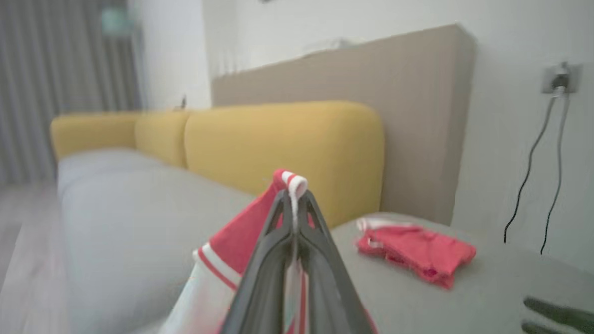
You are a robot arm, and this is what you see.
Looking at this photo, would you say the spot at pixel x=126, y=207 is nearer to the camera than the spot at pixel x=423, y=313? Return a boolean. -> False
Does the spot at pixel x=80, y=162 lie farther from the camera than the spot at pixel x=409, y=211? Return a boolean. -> True
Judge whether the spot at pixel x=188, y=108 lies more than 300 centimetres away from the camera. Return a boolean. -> False
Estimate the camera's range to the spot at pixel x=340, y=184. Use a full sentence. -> The estimated depth of the spot at pixel x=340, y=184 from the camera is 71.7 centimetres.
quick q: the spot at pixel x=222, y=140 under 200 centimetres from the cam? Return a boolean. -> True
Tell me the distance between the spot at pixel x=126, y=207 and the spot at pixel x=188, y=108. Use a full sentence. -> A straight line from the spot at pixel x=126, y=207 to the spot at pixel x=188, y=108 would be 148.4 centimetres long.
